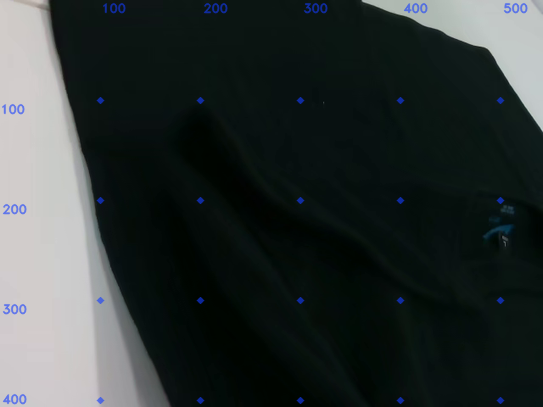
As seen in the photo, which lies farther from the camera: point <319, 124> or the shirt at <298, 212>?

Point <319, 124>

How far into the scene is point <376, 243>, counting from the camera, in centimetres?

Roughly 29.6 cm

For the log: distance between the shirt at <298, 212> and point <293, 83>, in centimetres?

Roughly 12.2 cm

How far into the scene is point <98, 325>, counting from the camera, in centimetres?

Roughly 19.1 cm

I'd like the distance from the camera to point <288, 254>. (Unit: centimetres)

Roughly 26.0 cm

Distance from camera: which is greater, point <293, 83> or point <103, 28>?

Point <293, 83>

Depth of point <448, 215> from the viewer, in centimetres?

Roughly 35.8 cm

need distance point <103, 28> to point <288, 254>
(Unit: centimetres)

Roughly 15.6 cm

